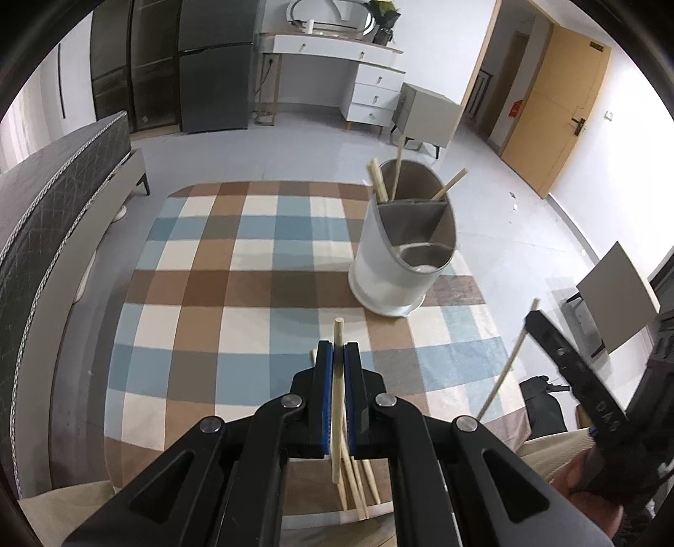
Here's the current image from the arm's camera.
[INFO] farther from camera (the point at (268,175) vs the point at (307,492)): the point at (268,175)
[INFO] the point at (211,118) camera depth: 1.312 meters
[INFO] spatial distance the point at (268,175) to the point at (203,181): 0.316 meters
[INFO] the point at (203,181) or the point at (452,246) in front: the point at (452,246)
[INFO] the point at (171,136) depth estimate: 1.321 meters
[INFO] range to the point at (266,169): 1.165 meters
